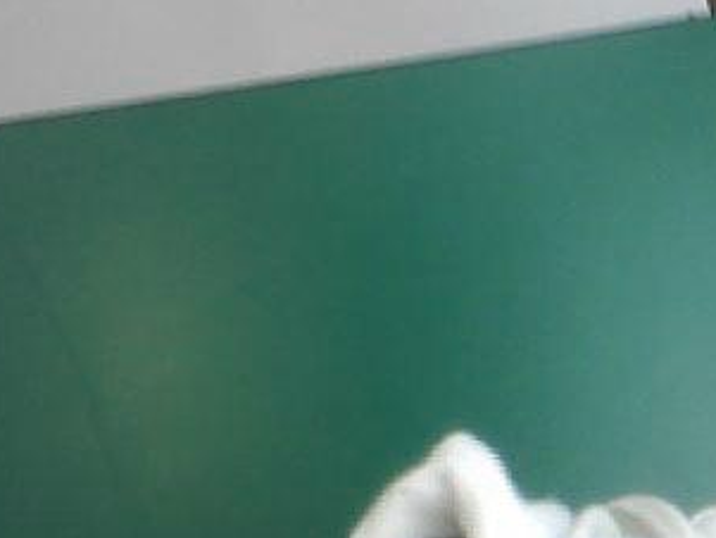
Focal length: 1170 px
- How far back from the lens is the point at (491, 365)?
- 40.1 centimetres
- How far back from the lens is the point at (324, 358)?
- 41.6 centimetres
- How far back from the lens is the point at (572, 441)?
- 38.2 centimetres
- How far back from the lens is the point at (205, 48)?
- 157.8 centimetres
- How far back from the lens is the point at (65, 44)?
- 163.4 centimetres
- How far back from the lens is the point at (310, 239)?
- 44.0 centimetres
